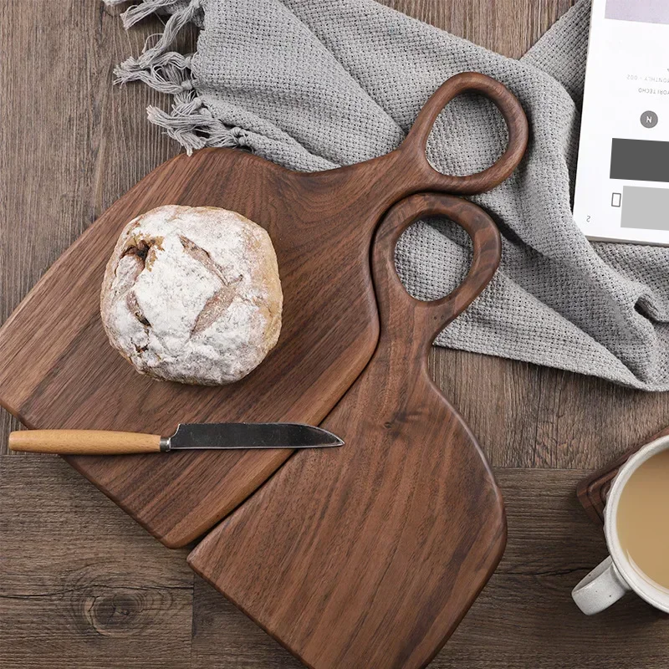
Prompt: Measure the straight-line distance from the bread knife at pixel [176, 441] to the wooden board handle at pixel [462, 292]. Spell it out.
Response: two hundred twenty-four millimetres

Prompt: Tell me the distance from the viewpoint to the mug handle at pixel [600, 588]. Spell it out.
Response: six hundred twenty-nine millimetres

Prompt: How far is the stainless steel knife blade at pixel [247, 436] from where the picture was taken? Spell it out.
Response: six hundred eighty-four millimetres

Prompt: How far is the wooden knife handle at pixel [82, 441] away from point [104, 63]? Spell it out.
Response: two hundred ninety-one millimetres

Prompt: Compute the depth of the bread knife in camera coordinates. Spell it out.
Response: six hundred eighty-four millimetres

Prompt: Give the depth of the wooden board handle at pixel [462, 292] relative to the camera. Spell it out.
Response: six hundred ninety-six millimetres

